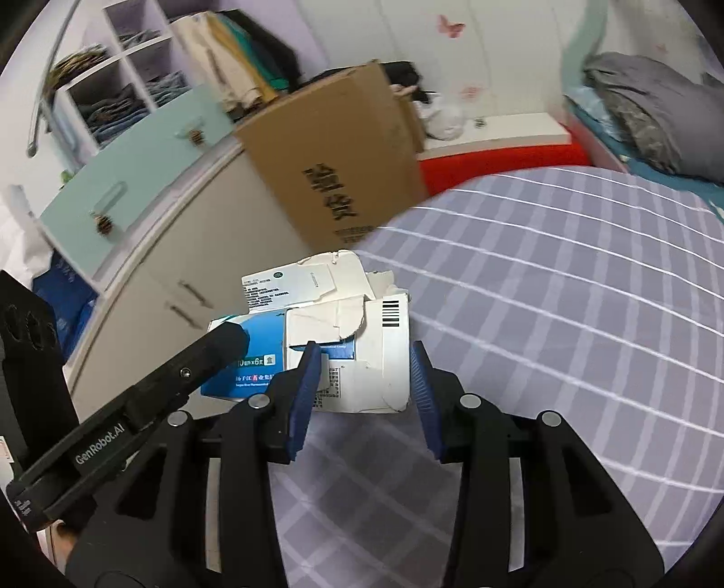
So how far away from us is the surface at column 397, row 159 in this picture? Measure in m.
0.78 m.
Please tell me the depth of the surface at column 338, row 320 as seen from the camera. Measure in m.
0.13 m.
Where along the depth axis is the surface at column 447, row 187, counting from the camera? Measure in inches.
44 in.
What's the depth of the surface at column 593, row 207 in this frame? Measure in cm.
19 cm.
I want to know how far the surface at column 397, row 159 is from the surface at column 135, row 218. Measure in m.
0.79 m.
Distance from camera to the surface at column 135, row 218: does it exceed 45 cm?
Yes.
